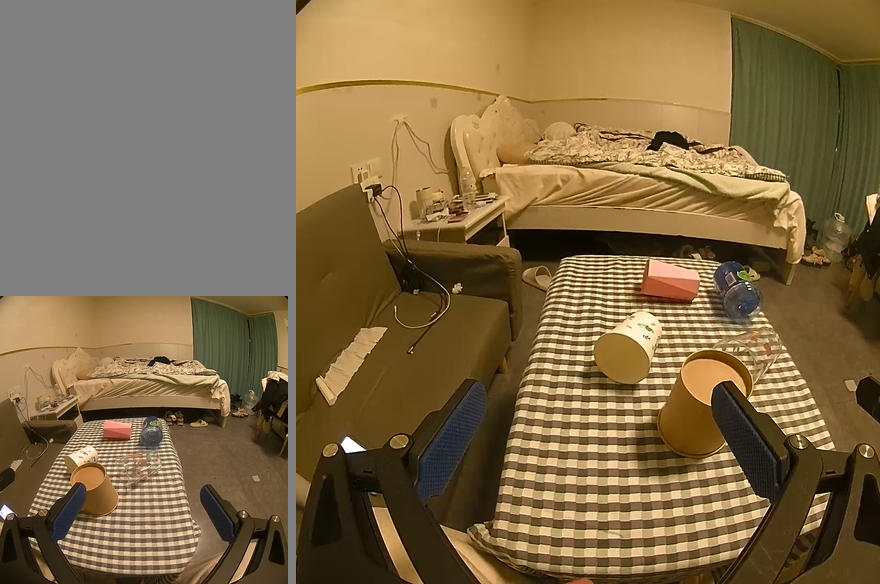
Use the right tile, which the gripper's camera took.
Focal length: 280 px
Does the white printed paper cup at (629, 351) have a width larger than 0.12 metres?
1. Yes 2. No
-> 2.
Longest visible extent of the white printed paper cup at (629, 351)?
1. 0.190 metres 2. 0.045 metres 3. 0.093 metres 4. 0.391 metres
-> 3.
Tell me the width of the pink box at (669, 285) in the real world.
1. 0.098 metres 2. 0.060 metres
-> 2.
